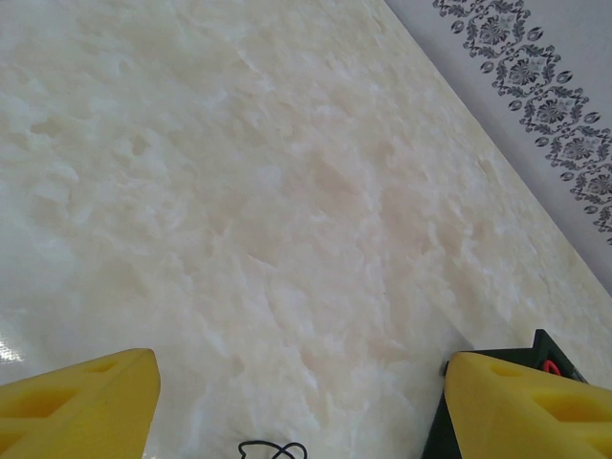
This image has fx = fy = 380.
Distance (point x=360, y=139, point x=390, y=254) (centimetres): 11.1
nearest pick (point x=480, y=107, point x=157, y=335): point x=157, y=335
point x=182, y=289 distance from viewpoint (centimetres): 22.0
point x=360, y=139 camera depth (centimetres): 34.8
